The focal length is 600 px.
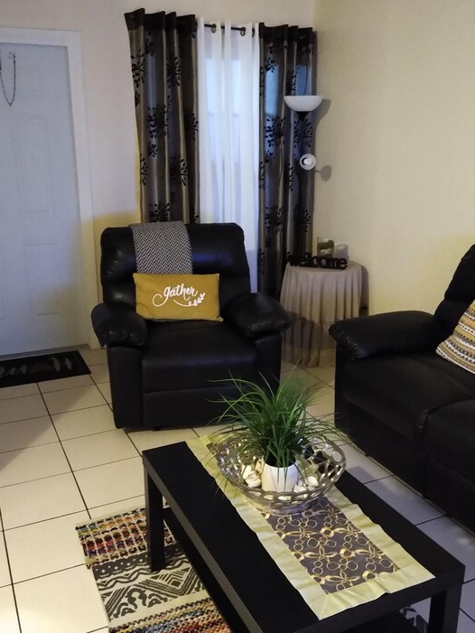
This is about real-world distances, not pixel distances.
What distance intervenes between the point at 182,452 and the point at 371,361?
3.62 feet

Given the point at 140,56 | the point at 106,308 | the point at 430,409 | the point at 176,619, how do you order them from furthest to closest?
the point at 140,56 → the point at 106,308 → the point at 430,409 → the point at 176,619

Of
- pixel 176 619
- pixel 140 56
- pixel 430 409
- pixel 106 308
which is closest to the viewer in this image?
pixel 176 619

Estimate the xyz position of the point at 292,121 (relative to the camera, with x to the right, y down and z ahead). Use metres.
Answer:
(0.39, -1.39, 4.33)

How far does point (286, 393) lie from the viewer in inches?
66.6

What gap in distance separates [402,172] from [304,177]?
977mm

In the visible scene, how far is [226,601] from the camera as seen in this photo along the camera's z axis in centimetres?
162

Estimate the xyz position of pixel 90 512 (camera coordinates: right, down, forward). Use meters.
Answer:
(-0.59, 0.79, 2.41)

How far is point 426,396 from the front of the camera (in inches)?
93.0

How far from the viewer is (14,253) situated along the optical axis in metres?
4.00

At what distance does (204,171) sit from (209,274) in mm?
962

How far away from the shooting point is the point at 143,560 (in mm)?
2135

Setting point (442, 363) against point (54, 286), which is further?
point (54, 286)

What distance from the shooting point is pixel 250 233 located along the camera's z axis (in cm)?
441

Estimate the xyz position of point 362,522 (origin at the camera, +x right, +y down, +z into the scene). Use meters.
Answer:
(0.33, 0.55, 1.62)

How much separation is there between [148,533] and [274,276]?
2.75 meters

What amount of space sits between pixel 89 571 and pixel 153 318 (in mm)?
1505

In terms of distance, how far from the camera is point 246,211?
4359mm

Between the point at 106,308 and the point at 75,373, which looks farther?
the point at 75,373

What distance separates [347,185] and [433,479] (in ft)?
7.79

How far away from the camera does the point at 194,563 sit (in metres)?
1.78

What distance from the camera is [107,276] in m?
3.48

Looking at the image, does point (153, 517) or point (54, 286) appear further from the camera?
point (54, 286)
